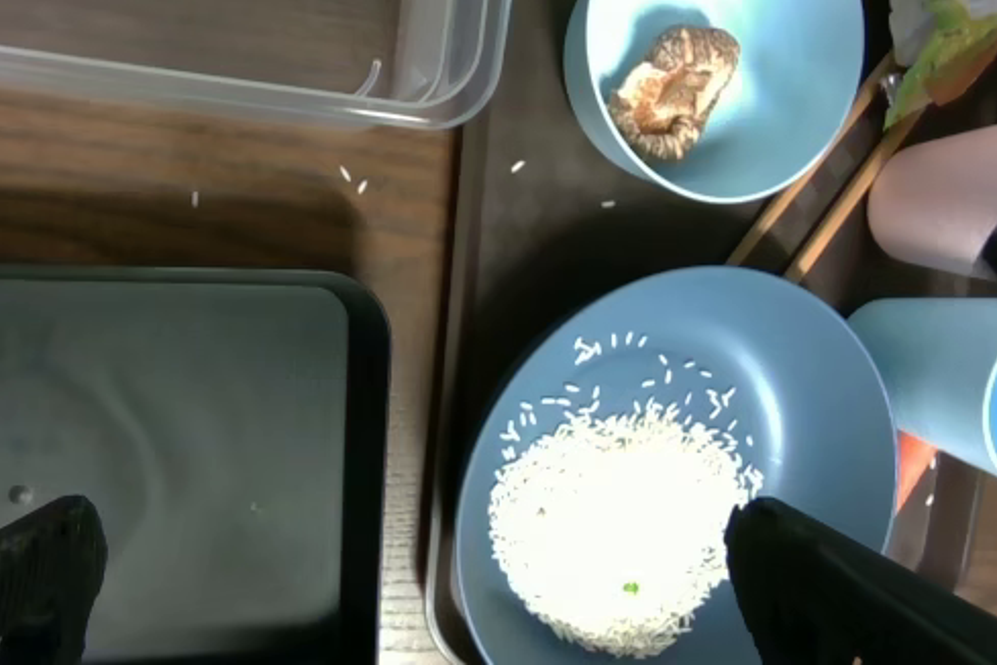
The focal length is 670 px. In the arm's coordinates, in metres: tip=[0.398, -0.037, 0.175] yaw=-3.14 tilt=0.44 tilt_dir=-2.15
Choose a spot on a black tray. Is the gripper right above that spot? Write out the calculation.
Black tray: pixel (164, 390)
Where the gripper would land: (307, 340)
Error right in the image ≈ -0.056 m
Error up in the image ≈ -0.019 m
Image right, in the arm's axes = (cos(yaw), sin(yaw)) = (cos(-3.14), sin(-3.14)) = (-1.000, -0.002)
Image up, in the arm's axes = (-sin(yaw), cos(yaw)) = (0.002, -1.000)
Move = error right · image right + error up · image up = -0.056 · (-1.000, -0.002) + (-0.019) · (0.002, -1.000) = (0.056, 0.019) m
Target = tip + move = (0.398, -0.037) + (0.056, 0.019) = (0.454, -0.018) m
Distance to move = √(0.056² + 0.019²) = 0.059 m
Lined up (within 0.02 m)? 0.059 ≥ 0.02, so no
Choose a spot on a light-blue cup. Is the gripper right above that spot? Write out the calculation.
Light-blue cup: pixel (971, 357)
Where the gripper would land: (307, 340)
Error right in the image ≈ 0.248 m
Error up in the image ≈ -0.001 m
Image right, in the arm's axes = (cos(yaw), sin(yaw)) = (cos(-3.14), sin(-3.14)) = (-1.000, -0.002)
Image up, in the arm's axes = (-sin(yaw), cos(yaw)) = (0.002, -1.000)
Move = error right · image right + error up · image up = 0.248 · (-1.000, -0.002) + (-0.001) · (0.002, -1.000) = (-0.248, 0.001) m
Target = tip + move = (0.398, -0.037) + (-0.248, 0.001) = (0.150, -0.036) m
Distance to move = √((-0.248)² + 0.001²) = 0.248 m
Lined up (within 0.02 m)? 0.248 ≥ 0.02, so no
